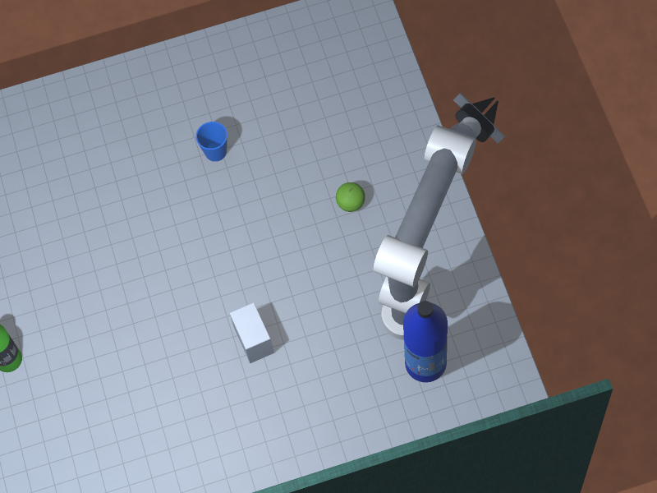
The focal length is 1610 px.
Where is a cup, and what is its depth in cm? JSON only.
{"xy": [213, 140], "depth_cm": 363.3}
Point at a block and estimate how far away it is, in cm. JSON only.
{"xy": [251, 333], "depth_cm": 335.7}
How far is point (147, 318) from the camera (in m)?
3.479
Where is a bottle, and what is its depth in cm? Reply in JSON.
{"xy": [425, 341], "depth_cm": 316.8}
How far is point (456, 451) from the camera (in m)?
2.826
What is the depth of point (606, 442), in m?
4.058
